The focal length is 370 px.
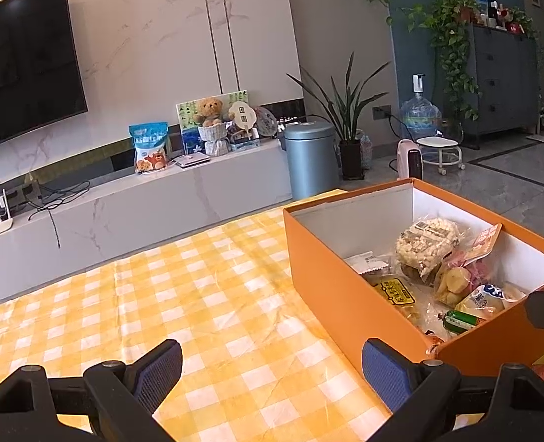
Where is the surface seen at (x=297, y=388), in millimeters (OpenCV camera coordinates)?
(25, 164, 339)

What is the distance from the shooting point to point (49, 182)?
1638 millimetres

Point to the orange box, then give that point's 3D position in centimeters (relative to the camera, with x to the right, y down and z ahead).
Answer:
[350,293], at (7.0, 6.4, 32.4)

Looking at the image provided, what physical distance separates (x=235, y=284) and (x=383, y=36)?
89.26 inches

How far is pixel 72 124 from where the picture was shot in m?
1.60

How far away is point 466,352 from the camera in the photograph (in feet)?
0.80

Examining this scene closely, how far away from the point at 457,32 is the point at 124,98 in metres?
2.21

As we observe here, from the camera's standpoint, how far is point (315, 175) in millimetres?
1753

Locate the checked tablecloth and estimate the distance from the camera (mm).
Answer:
(190, 303), 504 mm

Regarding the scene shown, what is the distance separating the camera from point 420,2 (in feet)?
7.28

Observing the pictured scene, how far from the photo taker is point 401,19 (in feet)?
7.18

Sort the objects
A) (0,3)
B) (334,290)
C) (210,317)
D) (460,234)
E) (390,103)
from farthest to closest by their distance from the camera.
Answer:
(390,103) > (0,3) > (210,317) > (460,234) > (334,290)

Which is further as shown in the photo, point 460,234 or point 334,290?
point 460,234

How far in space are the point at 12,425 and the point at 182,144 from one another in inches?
75.63

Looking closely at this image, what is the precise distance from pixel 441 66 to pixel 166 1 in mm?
1930

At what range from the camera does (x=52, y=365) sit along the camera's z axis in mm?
403

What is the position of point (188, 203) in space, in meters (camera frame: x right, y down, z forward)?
(-0.393, -0.087, 1.724)

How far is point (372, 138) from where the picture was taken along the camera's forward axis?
2.40 meters

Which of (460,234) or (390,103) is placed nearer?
(460,234)
